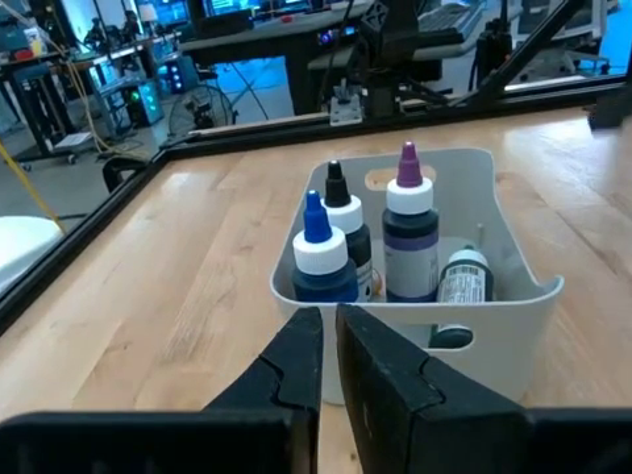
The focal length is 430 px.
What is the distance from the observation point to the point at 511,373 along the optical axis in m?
0.224

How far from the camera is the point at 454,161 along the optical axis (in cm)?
35.9

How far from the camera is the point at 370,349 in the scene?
79 millimetres

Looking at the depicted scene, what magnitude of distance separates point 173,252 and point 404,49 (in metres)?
0.440

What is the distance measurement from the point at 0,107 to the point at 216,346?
5716mm

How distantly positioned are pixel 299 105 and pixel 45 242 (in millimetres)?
738

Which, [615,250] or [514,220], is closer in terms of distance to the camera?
[615,250]

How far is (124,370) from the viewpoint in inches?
11.56

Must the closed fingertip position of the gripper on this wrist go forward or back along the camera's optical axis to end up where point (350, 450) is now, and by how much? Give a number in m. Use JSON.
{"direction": "forward", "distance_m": 0.115}

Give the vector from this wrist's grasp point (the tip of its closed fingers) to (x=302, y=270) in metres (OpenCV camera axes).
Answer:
(-0.010, -0.002, 0.122)

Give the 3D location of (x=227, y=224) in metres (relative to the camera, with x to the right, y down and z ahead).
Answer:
(-0.101, -0.014, 0.475)

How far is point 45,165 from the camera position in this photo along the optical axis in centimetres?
385.5

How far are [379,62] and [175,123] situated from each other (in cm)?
308.3

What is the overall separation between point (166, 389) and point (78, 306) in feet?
0.524

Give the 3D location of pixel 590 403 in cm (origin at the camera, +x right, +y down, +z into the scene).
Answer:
(14.3, 8.7, 23.2)

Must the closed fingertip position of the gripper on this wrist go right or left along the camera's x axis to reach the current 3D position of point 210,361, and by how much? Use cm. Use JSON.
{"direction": "left", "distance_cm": 7.6}

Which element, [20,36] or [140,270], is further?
[20,36]

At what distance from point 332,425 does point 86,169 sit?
3880 mm

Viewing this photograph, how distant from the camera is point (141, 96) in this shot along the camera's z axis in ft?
13.549

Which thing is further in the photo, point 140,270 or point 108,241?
point 108,241

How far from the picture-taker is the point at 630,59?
639 millimetres

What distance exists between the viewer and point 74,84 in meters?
3.620

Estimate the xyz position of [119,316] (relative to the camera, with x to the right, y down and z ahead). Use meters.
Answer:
(-0.169, 0.068, 0.352)

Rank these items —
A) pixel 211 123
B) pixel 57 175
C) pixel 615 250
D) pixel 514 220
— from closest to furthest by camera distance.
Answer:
pixel 615 250
pixel 514 220
pixel 211 123
pixel 57 175

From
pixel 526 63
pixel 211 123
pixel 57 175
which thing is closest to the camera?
pixel 526 63

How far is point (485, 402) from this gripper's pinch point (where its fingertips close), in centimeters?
5.4

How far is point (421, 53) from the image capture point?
0.880 meters
